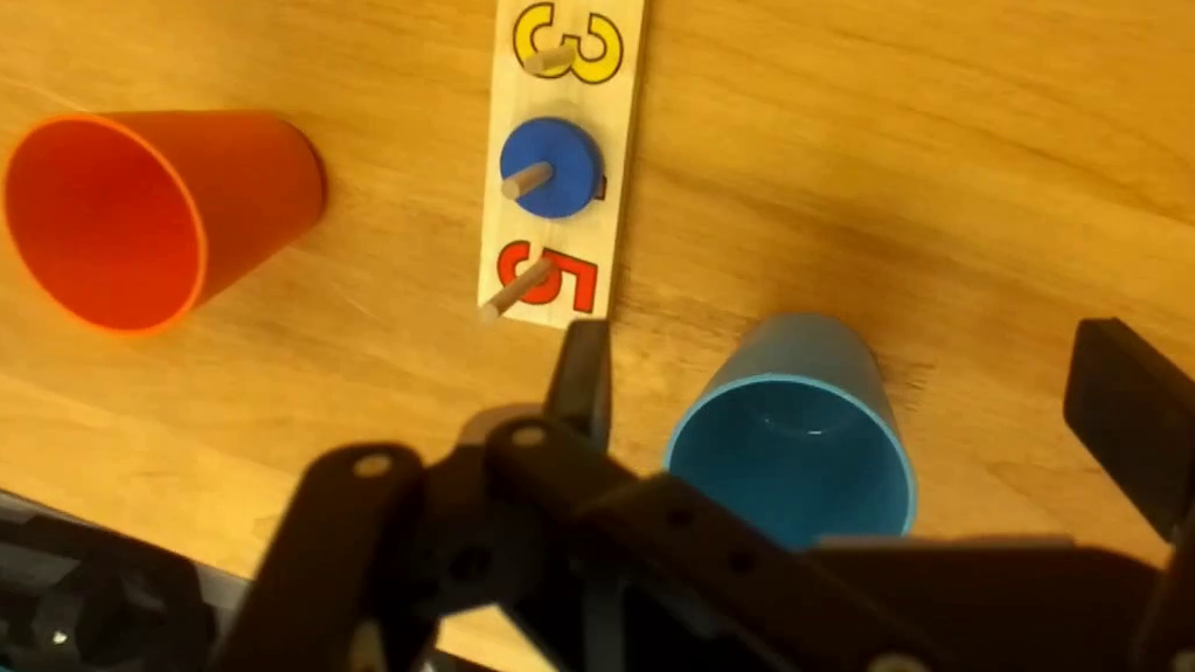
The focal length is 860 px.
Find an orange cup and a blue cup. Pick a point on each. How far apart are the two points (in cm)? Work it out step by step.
Orange cup: at (158, 196), depth ≈ 34.7 cm
Blue cup: at (786, 448), depth ≈ 33.7 cm
Difference across the image ≈ 27.2 cm
Depth difference = 34.7 - 33.7 = 1.0 cm
Straight-line distance = sqrt(difference across the image^2 + depth difference^2) = sqrt(27.2^2 + 1.0^2) = 27.2 cm
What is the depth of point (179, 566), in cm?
81.2
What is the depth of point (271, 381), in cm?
39.6
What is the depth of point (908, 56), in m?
0.30
